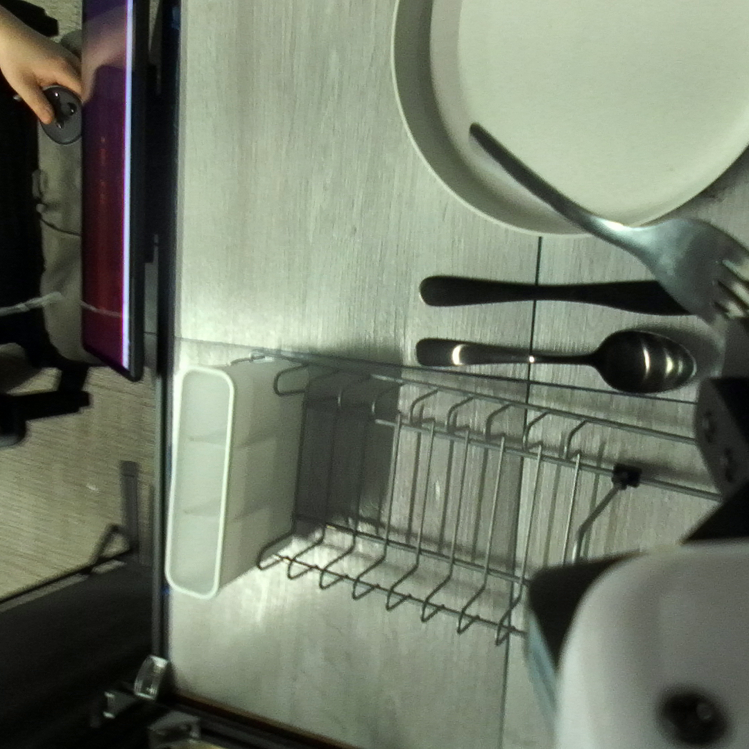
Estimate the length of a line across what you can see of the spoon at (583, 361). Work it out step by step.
Real size ≈ 19.1 cm
Edge pixels: (418, 361), (695, 361)
Size in pixels = 695 - 418 = 277 px
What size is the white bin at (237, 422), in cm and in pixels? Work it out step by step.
Real size ≈ 14.9 cm
Edge pixels: (226, 583), (241, 362)
Size in pixels = sqrt((241 - 226)^2 + (583 - 362)^2) = 222 px
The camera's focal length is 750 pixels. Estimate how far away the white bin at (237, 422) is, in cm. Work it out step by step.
Depth = focal length * real size / size in pixels = 750 * 14.9 / 222 = 50.3 cm
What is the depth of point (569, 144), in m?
0.48
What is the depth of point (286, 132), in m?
0.56
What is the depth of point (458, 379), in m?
0.53
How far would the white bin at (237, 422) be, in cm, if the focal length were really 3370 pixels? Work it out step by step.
Depth = focal length * real size / size in pixels = 3370 * 14.9 / 222 = 226.2 cm
